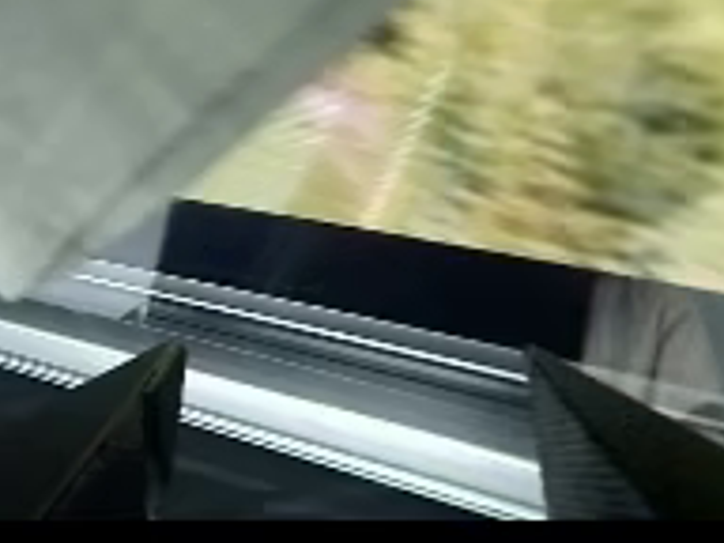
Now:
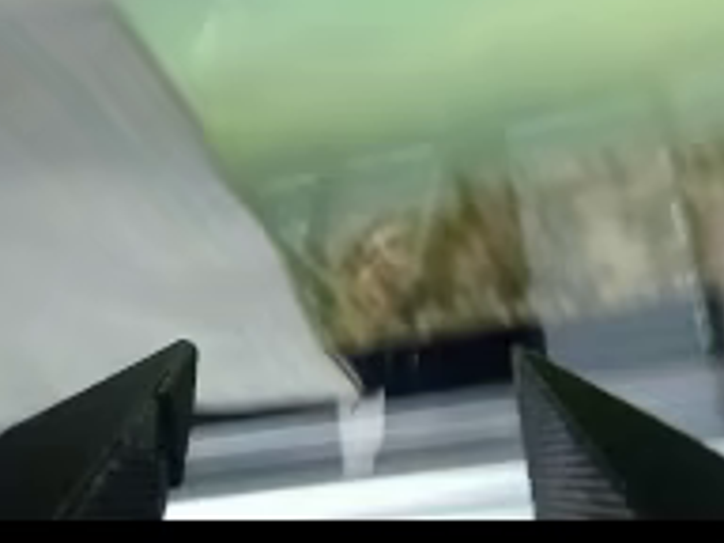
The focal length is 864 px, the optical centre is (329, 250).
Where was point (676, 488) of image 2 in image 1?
on the gripper
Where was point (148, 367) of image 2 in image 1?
on the gripper
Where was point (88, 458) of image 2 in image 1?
on the gripper
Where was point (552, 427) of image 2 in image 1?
on the gripper
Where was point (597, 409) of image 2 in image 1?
on the gripper
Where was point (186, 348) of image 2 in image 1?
on the gripper
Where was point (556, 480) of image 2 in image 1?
on the gripper
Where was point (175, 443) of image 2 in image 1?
on the gripper
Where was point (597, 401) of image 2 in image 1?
on the gripper
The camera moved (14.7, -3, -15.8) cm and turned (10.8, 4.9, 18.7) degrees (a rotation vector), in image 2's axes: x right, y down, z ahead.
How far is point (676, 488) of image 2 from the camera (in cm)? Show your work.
Match in image 1: it moves with the camera, so can't triangulate
Depth ≈ 10.7 cm
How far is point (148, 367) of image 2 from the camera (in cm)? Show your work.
Match in image 1: it moves with the camera, so can't triangulate
Depth ≈ 14.9 cm
